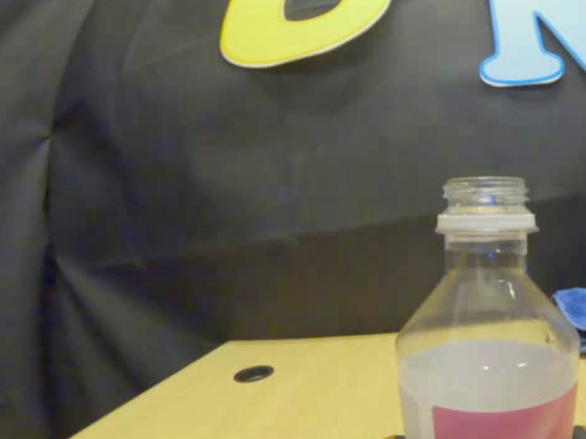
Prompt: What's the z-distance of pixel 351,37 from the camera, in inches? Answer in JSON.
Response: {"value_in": 22.0}

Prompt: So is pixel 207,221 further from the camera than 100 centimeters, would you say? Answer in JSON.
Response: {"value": false}

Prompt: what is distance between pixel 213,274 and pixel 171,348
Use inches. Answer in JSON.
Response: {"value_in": 8.2}

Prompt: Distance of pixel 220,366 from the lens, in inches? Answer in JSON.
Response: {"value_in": 22.5}

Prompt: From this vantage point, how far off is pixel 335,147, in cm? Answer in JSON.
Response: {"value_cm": 56.4}

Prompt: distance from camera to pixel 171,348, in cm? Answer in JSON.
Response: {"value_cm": 72.1}

